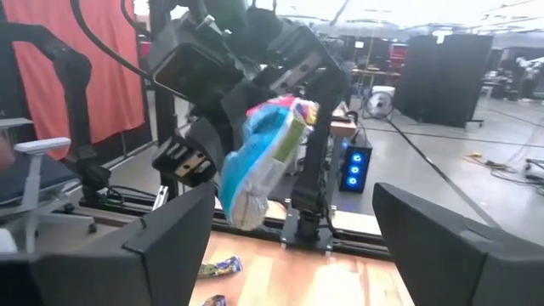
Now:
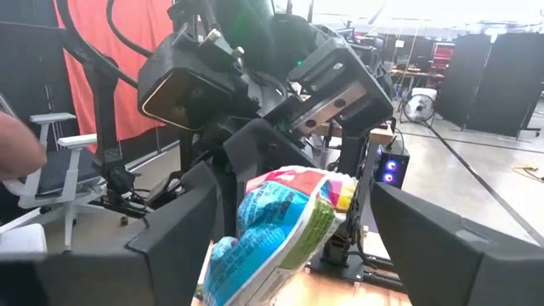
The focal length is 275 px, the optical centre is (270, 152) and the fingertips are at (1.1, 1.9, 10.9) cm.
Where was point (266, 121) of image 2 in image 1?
[251, 82]
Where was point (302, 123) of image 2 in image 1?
[277, 85]
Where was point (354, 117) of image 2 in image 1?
[315, 81]
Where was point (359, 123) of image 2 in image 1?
[319, 87]
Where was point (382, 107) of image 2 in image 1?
[335, 74]
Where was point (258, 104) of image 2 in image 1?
[243, 73]
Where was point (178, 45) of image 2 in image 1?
[182, 26]
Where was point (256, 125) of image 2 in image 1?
[244, 85]
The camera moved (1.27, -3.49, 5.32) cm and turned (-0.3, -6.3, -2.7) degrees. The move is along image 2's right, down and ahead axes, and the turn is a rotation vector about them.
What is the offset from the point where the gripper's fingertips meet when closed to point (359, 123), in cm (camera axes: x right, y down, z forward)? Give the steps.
In image 1: (319, 87)
Lens distortion: small
Corrected for the turn = (319, 87) rotated by (0.3, 6.3, 2.7) degrees = (354, 87)
Disparity in y = 87 - 123 = -36 px
Pixels from centre = 87 - 152 = -65 px
Depth = (focal length × move down - pixels from centre × move ahead) / disparity = (275 × (-3.49) - (-65) × 5.32) / (-36) = (-959.75 - (-345.8)) / (-36) = -613.95 / (-36) = 17.1 cm
Right of the camera = (x - centre x) × depth / focal length = (359 - 270) × 17.1 / 275 = 5.5 cm
Down from the camera = (y - centre y) × depth / focal length = (123 - 152) × 17.1 / 275 = -1.8 cm
Offset = (right, down, depth) - fingertips = (5.5, -1.8, 17.1) - (1.1, 1.9, 10.9) = (4.4, -3.7, 6.2) cm
Between the fingers? no
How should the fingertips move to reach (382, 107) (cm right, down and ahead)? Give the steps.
In image 1: (335, 74)
Lens distortion: small
Corrected for the turn = (335, 74) rotated by (0.3, 6.3, 2.7) degrees = (372, 74)
Disparity in y = 74 - 107 = -33 px
Pixels from centre = 74 - 152 = -78 px
Depth = (focal length × move down - pixels from centre × move ahead) / disparity = (275 × (-3.49) - (-78) × 5.32) / (-33) = (-959.75 - (-414.96)) / (-33) = -544.79 / (-33) = 16.5 cm
Right of the camera = (x - centre x) × depth / focal length = (382 - 270) × 16.5 / 275 = 6.7 cm
Down from the camera = (y - centre y) × depth / focal length = (107 - 152) × 16.5 / 275 = -2.7 cm
Offset = (right, down, depth) - fingertips = (6.7, -2.7, 16.5) - (1.1, 1.9, 10.9) = (5.6, -4.6, 5.6) cm
Between the fingers? no
